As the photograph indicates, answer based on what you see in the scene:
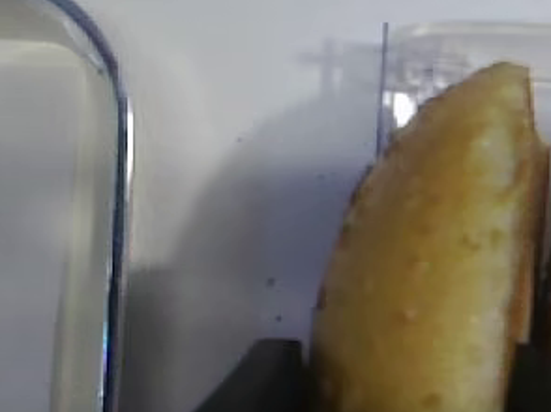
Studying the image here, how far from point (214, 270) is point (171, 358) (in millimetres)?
22

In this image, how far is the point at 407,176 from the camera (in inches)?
4.54

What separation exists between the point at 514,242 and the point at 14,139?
5.41 inches

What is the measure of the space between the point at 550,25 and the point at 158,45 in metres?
0.086

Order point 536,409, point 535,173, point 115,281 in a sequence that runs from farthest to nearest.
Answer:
point 115,281 > point 535,173 > point 536,409

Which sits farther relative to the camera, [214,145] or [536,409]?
[214,145]

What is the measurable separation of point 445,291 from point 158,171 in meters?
0.116

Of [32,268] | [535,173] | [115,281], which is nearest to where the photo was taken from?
[535,173]

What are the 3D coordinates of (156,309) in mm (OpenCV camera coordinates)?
(-26, 23, 210)

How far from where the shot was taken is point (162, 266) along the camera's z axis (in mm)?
209

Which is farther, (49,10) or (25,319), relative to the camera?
(25,319)

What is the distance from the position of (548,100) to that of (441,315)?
0.103 metres

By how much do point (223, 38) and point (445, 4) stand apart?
1.93 inches

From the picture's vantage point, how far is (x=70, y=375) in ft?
0.696

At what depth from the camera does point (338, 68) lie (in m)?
0.200

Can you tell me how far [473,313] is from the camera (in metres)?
0.103

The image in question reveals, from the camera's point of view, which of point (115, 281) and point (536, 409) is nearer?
point (536, 409)

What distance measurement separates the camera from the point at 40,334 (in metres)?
0.213

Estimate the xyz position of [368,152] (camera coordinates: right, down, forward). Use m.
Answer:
(0.020, -0.012, 0.199)

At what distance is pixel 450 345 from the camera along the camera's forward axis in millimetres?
101

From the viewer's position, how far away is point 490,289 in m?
0.104

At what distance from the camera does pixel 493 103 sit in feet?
0.389

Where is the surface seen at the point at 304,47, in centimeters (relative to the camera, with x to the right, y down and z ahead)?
(0.6, -3.5, 20.1)
